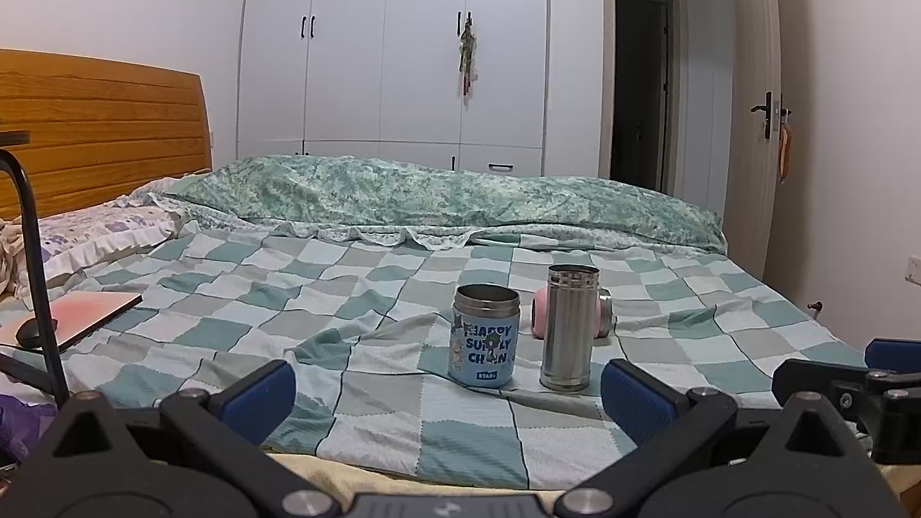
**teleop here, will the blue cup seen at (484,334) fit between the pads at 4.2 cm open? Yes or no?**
No

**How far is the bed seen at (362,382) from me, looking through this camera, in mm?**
539 mm

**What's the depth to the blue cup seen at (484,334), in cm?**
53.7 cm

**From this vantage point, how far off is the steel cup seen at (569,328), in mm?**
552 mm

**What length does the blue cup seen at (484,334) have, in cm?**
13.0 cm

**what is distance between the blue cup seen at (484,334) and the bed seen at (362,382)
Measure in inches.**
6.0 in

